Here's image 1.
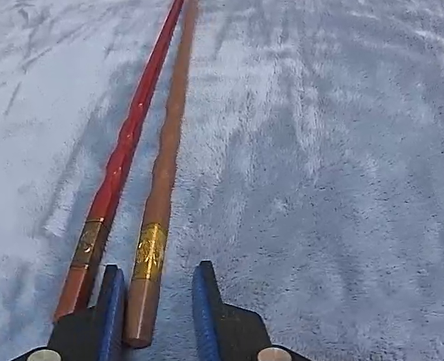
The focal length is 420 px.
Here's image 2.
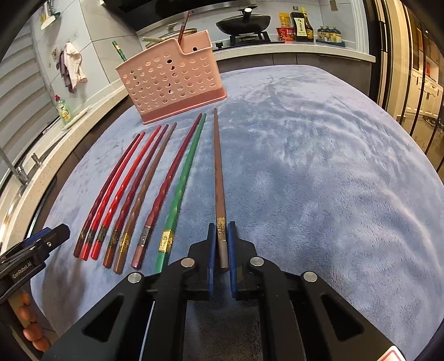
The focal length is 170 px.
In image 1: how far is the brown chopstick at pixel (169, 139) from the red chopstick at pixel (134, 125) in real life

approx. 0.017 meters

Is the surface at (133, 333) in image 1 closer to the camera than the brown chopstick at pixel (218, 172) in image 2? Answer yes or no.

yes

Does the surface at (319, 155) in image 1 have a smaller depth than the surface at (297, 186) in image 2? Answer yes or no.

no

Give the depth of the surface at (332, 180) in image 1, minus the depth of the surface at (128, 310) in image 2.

0.105 meters

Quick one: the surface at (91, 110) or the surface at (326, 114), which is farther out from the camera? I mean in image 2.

the surface at (91, 110)

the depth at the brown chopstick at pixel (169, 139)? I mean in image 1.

approx. 0.164 meters

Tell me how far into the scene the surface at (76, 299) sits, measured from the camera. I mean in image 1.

approx. 0.120 meters

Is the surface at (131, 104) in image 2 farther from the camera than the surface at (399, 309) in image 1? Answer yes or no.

yes

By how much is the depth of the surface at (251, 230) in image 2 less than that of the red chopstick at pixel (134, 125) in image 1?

0.051 meters

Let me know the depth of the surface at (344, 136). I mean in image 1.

approx. 0.160 meters

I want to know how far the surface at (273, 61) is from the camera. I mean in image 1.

approx. 0.195 meters

